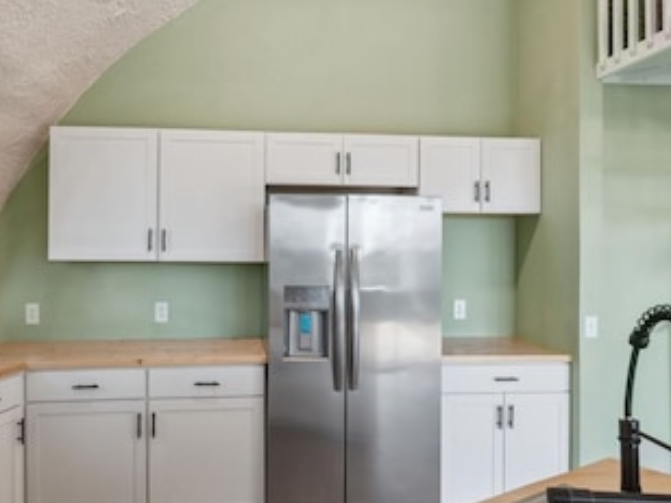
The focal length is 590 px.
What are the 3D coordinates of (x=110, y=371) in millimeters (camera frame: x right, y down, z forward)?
(-1109, 581, 2818)

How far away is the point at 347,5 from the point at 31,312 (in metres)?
2.61

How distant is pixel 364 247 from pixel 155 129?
1293 mm

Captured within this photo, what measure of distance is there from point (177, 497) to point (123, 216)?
145cm

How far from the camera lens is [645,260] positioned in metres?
3.68

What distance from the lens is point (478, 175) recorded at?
3.39 metres

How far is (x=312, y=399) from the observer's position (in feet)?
9.57

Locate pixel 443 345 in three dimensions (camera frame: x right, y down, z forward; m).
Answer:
(0.60, 0.53, 3.49)

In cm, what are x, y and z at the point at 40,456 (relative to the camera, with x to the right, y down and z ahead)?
(-143, 98, 277)

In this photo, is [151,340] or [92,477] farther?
[151,340]

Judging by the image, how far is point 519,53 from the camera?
3.71 meters

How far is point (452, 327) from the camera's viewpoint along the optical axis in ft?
12.1

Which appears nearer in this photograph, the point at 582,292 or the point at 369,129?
the point at 582,292

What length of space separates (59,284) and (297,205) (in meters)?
1.52

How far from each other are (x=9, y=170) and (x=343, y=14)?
213cm

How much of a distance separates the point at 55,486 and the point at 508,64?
347cm

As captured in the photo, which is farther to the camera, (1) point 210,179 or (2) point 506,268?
(2) point 506,268

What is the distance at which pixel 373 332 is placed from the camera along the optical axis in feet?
9.67

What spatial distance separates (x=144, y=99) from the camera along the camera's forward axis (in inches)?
132

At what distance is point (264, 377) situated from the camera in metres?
2.95

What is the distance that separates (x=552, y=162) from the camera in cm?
332
